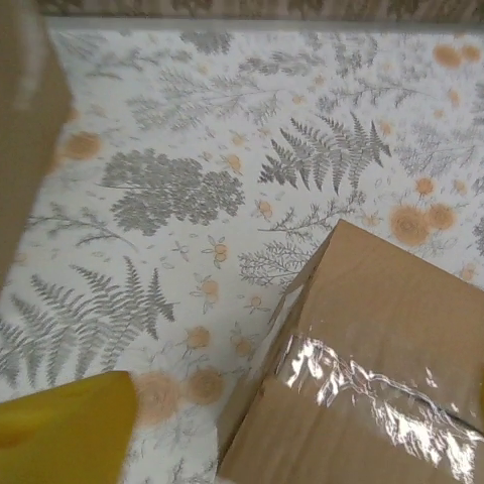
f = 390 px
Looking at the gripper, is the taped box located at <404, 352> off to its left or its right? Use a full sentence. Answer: From the hand's current position, the taped box located at <404, 352> is to the right.
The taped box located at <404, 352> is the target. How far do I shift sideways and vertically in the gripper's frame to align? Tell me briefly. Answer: Go 5.1cm right and 6.1cm down.
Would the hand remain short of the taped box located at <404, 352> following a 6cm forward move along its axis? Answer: Yes.
